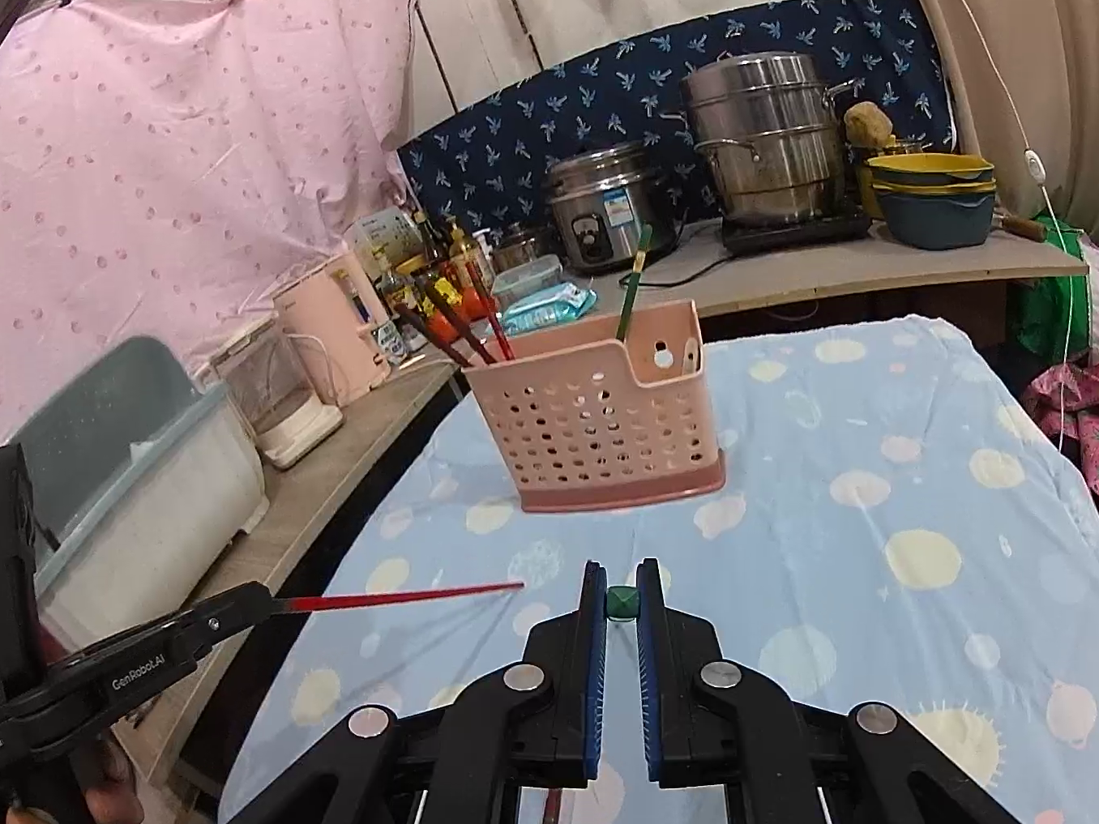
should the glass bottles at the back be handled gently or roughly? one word gently
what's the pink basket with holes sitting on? a light blue spotted cloth
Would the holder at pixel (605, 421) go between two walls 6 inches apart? no
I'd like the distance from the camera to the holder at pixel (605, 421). Estimated at 15.1 inches.
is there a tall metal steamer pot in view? yes, on the back counter
